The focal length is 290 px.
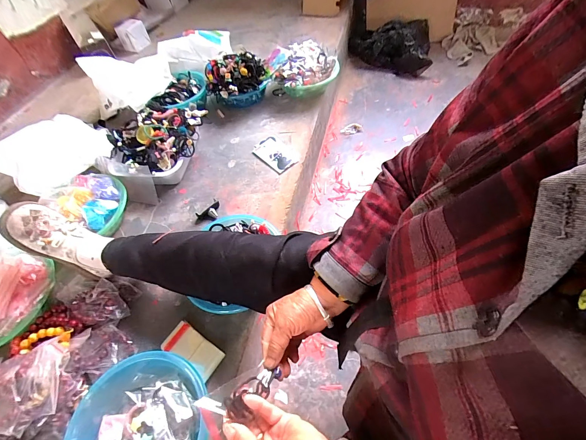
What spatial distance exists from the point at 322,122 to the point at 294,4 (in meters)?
0.88

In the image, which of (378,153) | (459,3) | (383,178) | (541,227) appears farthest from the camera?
(459,3)

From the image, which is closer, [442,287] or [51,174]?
[442,287]

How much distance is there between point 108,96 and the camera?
1007mm

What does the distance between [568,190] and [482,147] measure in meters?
0.08

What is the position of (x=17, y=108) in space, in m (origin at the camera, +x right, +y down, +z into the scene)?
(-1.150, -0.466, 1.196)

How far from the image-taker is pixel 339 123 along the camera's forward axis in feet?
4.05

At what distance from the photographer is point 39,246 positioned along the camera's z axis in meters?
0.55

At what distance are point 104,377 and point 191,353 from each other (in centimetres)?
14.5

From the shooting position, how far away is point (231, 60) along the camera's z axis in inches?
36.78

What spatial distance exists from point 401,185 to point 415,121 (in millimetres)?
1009

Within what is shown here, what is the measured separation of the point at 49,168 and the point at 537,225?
1176 mm

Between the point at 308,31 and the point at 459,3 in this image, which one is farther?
the point at 459,3

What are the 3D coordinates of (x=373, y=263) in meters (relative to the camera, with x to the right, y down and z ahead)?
(0.103, 0.055, 0.364)

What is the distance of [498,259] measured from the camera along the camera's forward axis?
0.17 m

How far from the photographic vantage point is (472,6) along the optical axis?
1491mm

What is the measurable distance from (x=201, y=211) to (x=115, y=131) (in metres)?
0.35

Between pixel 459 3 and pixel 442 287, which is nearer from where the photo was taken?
pixel 442 287

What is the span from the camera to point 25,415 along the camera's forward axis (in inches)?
18.77

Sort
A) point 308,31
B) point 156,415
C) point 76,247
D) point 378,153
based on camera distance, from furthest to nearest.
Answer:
point 308,31 → point 378,153 → point 76,247 → point 156,415

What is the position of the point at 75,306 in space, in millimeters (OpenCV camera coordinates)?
(-465, 185, 612)

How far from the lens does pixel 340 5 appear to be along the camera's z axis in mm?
1351

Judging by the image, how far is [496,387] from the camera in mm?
160
